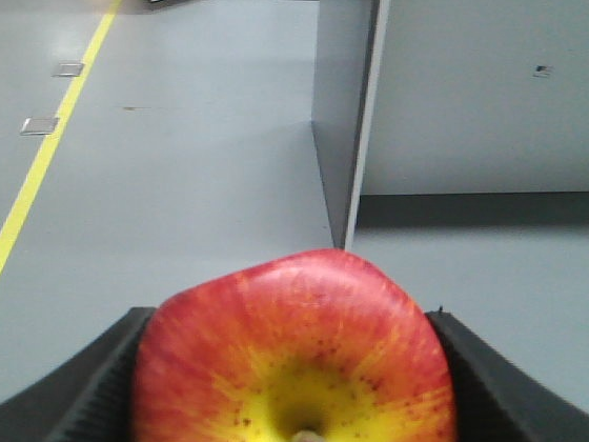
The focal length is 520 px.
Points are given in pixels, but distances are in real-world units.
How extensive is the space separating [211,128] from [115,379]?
1.976 metres

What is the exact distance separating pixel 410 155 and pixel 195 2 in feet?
6.073

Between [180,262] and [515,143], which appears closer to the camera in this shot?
[180,262]

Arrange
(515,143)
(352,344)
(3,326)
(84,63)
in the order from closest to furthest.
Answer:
(352,344)
(3,326)
(515,143)
(84,63)

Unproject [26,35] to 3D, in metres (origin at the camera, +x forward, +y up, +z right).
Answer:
(2.553, 0.912, -1.312)

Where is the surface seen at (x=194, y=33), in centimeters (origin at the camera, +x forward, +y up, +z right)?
(262.0, 94.9, -50.7)

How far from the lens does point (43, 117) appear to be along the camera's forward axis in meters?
2.039

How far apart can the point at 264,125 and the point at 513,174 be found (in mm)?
928

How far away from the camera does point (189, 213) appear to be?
165.9 cm

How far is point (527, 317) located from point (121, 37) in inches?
87.03

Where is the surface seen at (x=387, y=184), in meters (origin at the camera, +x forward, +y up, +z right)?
(1.754, 0.123, 0.314)

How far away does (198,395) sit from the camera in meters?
0.096

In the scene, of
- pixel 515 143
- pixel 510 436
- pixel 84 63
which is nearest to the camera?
pixel 510 436

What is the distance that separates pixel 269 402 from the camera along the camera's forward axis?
0.322 ft

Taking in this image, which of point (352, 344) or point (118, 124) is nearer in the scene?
point (352, 344)

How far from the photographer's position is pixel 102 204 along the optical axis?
1680 mm

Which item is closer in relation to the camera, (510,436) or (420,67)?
(510,436)

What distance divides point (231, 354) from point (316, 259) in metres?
0.026

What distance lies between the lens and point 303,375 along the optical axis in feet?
0.328

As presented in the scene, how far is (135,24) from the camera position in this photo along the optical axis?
2671mm

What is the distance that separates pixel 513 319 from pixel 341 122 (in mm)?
705

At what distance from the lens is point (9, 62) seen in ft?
7.703

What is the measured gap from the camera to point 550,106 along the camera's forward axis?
158.2 cm
